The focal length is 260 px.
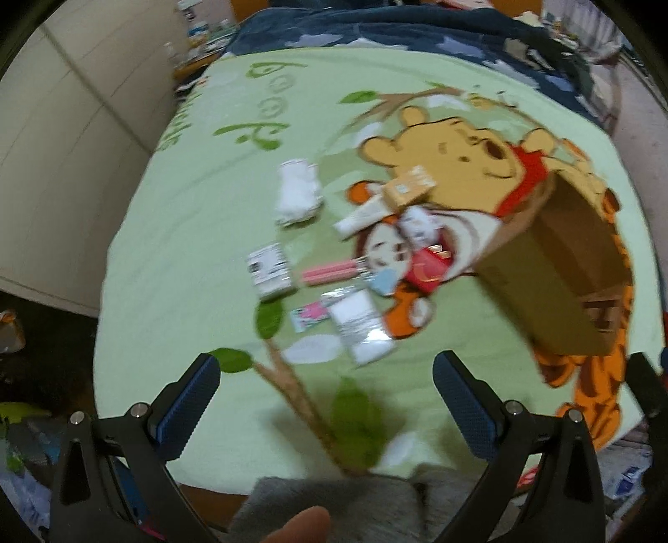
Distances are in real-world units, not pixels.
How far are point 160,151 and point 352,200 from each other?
54.9cm

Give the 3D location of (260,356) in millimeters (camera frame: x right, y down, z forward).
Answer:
(-103, 118, 376)

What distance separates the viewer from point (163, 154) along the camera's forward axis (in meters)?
0.521

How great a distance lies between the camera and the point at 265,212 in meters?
0.437

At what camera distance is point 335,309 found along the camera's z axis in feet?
1.186

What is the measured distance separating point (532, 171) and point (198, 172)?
29.53 inches

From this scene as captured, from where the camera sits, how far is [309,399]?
13.70 inches

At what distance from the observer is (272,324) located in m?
0.388

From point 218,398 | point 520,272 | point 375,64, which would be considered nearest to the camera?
point 520,272

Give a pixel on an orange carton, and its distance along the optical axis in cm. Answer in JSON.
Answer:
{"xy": [409, 186], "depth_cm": 37.7}

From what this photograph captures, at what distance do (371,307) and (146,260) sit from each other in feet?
1.496

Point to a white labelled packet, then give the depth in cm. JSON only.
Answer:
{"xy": [269, 272], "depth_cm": 37.6}

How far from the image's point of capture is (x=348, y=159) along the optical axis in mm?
453

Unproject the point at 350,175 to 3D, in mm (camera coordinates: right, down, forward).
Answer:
(43, -192, 443)

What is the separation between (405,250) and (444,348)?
0.165m

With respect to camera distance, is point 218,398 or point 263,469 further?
point 218,398

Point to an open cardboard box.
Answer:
(560, 272)

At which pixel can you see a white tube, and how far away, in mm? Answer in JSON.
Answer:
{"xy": [360, 217], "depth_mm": 399}

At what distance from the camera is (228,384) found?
0.367 metres

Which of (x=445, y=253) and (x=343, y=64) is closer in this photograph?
(x=445, y=253)

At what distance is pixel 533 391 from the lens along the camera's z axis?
301mm

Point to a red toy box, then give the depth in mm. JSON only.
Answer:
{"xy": [430, 267], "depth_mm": 348}

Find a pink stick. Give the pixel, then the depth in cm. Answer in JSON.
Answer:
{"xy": [329, 275], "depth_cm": 38.4}
